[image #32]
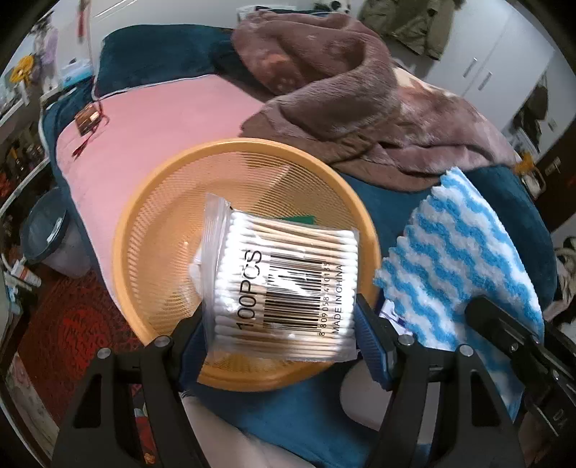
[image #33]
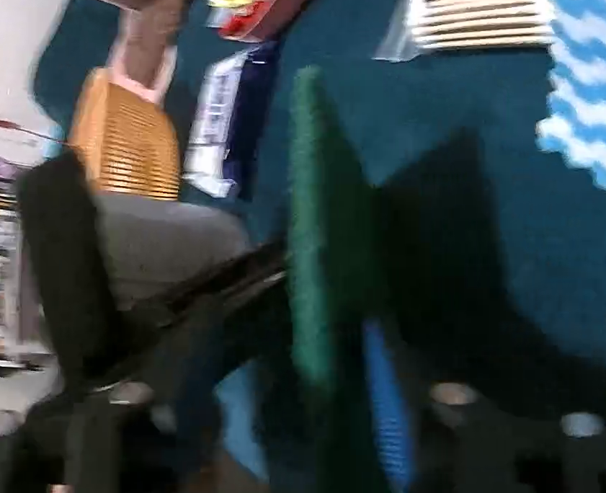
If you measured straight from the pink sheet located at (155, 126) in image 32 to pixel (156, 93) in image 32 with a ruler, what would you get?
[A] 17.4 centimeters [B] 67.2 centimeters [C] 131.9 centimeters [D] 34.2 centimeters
A
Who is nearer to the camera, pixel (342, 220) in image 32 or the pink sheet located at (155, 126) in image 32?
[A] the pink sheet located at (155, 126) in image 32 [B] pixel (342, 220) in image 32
B
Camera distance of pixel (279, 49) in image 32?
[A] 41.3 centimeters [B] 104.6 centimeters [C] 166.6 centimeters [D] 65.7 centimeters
A
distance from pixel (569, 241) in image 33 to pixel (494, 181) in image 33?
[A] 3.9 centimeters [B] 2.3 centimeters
A
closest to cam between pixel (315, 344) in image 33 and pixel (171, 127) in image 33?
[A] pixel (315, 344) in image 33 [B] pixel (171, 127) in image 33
A
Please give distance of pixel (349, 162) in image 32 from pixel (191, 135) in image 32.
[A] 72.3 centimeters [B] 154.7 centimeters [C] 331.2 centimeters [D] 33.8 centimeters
D
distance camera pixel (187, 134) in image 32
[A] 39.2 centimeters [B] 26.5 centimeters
A
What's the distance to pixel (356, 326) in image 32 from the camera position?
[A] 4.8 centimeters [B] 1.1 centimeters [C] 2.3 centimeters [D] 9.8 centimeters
D
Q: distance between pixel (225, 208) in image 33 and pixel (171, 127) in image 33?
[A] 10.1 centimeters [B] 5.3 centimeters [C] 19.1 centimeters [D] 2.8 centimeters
C
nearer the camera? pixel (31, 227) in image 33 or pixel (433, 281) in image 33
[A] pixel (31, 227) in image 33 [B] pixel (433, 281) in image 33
A
